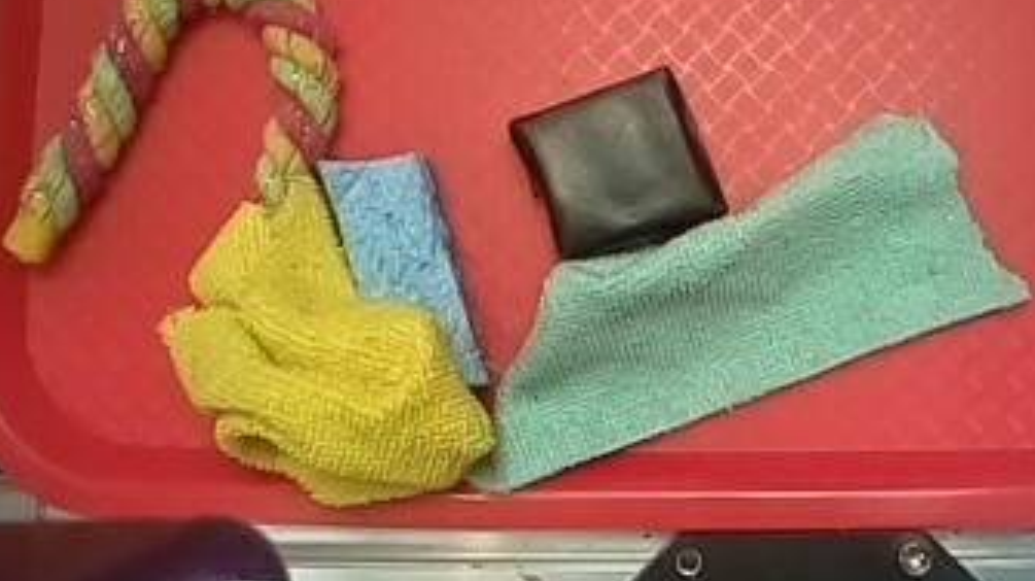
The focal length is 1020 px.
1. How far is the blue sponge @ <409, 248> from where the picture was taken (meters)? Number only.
0.284
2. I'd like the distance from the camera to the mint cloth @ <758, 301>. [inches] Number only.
11.5
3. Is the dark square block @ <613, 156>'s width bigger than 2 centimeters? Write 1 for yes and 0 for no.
1
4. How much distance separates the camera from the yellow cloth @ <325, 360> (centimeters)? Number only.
27.4
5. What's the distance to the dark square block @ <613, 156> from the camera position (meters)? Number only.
0.286
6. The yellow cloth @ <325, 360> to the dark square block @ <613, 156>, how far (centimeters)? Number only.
9.6
